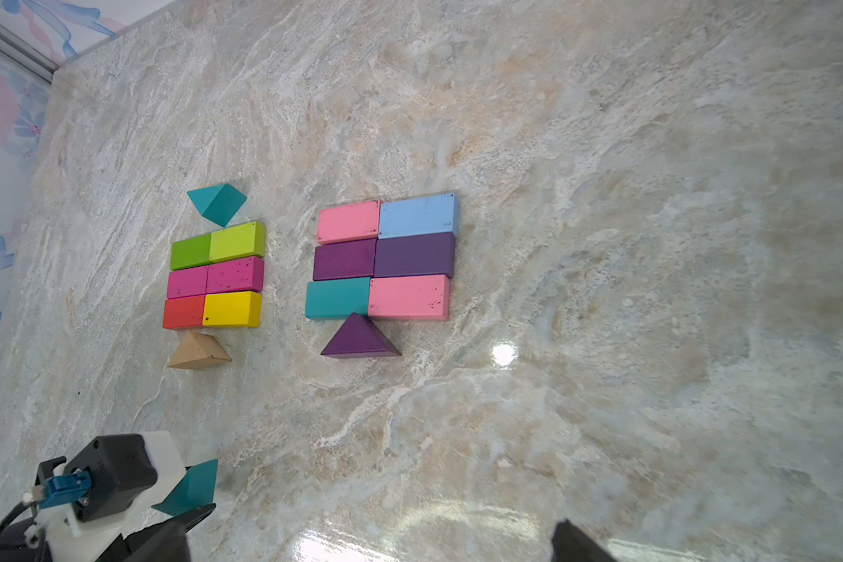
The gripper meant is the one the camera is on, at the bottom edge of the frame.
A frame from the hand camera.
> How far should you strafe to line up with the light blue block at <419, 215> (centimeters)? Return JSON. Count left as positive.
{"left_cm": -3.1}
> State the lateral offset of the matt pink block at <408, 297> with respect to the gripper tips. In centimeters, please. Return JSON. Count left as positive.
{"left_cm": -2.2}
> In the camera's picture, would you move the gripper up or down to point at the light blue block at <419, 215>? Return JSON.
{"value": "up"}
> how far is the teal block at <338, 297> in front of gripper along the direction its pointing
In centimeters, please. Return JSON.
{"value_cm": 22.5}
